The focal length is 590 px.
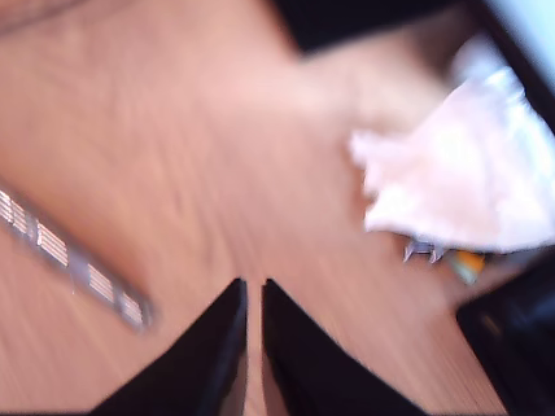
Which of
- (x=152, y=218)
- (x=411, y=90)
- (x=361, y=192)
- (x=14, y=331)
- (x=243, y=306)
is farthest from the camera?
(x=411, y=90)

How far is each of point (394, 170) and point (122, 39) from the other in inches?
7.70

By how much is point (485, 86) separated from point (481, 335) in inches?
5.82

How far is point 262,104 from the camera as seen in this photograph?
1.261ft

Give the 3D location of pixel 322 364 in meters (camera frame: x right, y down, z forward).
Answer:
(0.007, 0.024, 0.093)

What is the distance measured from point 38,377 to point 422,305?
218 mm

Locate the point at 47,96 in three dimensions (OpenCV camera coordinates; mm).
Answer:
(-141, -68, 351)

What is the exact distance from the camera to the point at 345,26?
0.42 meters

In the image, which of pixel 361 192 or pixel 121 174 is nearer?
pixel 121 174

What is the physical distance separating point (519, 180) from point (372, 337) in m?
0.12

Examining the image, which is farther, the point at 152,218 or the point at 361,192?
the point at 361,192

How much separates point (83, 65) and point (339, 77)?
171 millimetres

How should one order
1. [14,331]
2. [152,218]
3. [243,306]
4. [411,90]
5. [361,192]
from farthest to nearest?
[411,90] > [361,192] > [152,218] > [14,331] > [243,306]

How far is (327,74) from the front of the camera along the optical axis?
40.4cm

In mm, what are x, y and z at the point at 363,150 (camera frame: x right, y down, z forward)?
(56, -37, 387)

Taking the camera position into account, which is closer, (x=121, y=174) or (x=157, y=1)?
(x=121, y=174)

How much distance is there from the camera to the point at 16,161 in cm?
33.3

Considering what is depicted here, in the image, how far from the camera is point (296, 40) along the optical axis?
1.318 ft

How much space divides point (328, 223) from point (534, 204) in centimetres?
11.5

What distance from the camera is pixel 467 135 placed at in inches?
14.17

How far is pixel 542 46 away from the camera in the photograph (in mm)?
277

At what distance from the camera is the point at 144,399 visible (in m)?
0.08

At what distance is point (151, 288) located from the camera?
32.7 centimetres
